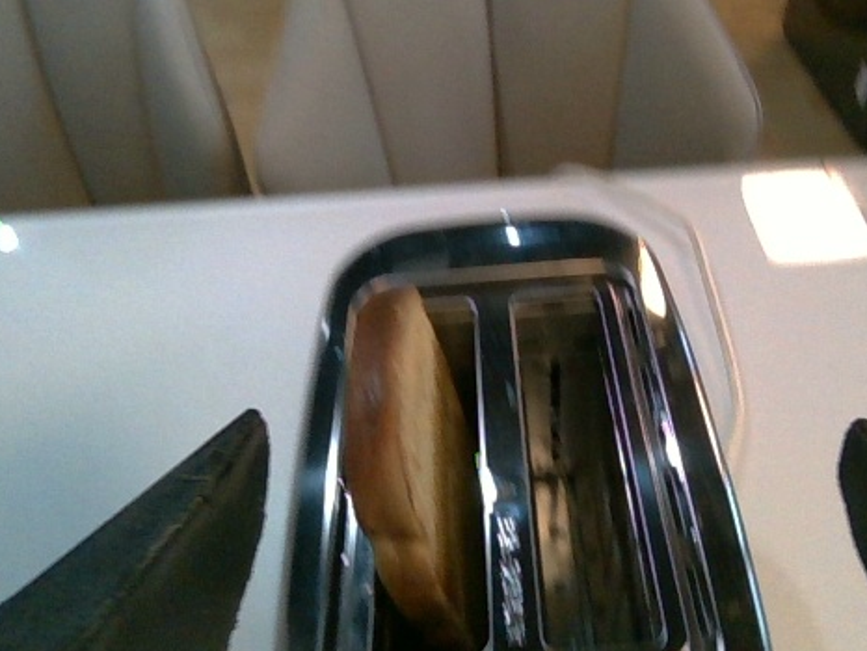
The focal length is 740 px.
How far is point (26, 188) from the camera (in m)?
0.857
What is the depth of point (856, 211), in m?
0.615
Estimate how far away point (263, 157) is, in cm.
69.6
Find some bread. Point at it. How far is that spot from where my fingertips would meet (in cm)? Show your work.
Where the fingertips would meet: pixel (551, 440), depth ≈ 10.0 cm
Bread: pixel (408, 438), depth ≈ 23.5 cm
Ahead = object depth - fingertip depth = 23.5 - 10.0 = 13.5 cm
Right of the fingertips ≈ -3.5 cm
Down from the fingertips ≈ 2.9 cm
Straight-line distance = sqrt(ahead^2 + right^2 + down^2) = sqrt(13.5^2 + (-3.5)^2 + 2.9^2) = 14.2 cm
